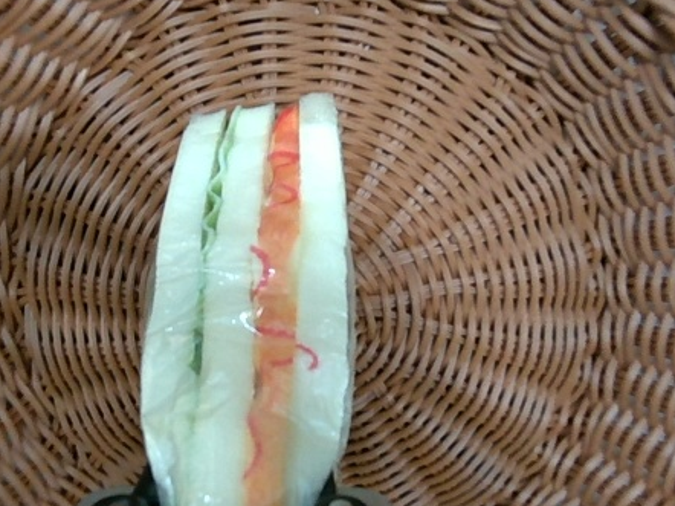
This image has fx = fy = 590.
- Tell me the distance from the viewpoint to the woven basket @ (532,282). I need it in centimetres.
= 21.3
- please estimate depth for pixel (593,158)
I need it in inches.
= 8.3
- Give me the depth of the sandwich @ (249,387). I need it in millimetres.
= 134
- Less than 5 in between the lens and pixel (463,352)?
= nope
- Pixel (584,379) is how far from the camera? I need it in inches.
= 8.9
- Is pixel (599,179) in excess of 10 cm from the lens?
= yep
